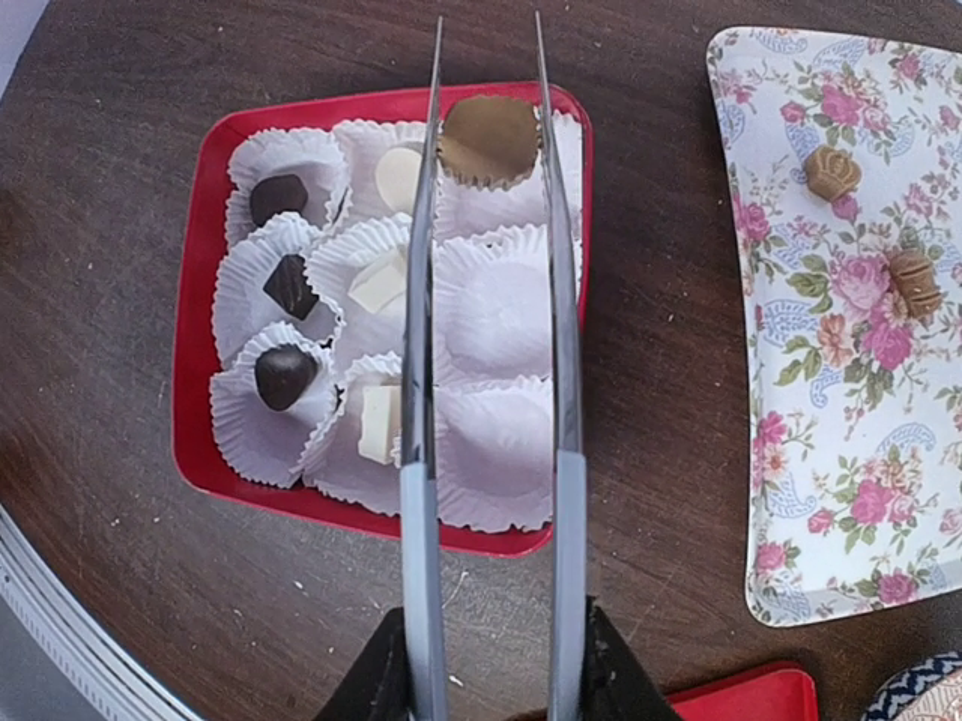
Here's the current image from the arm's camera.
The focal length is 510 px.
1. To tow the red tray at pixel (776, 691) closer to the centre of the photo, which side of it should the rope be tied to, right or left?
left
2. Is the floral tray at pixel (857, 382) lost if only the right half of the frame is kept?
no
